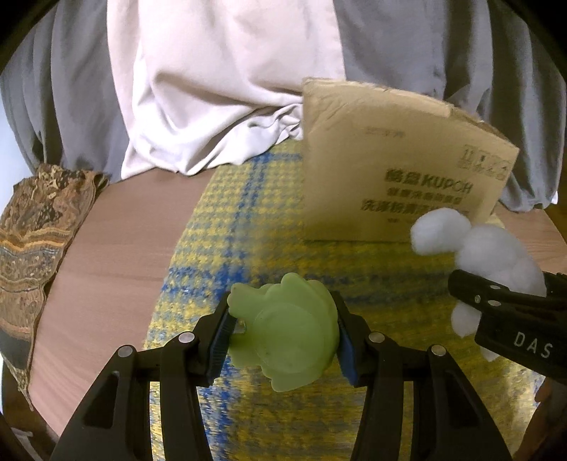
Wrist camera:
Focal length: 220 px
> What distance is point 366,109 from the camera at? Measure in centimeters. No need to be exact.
About 13 centimeters from the camera.
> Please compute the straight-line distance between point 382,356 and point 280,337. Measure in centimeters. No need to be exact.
It's about 4 centimeters.
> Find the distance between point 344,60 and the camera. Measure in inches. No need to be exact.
Around 13 inches.
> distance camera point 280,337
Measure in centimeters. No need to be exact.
Close to 9 centimeters.
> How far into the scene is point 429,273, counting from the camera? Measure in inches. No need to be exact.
It's roughly 8 inches from the lens.
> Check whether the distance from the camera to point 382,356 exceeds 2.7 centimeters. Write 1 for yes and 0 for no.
1
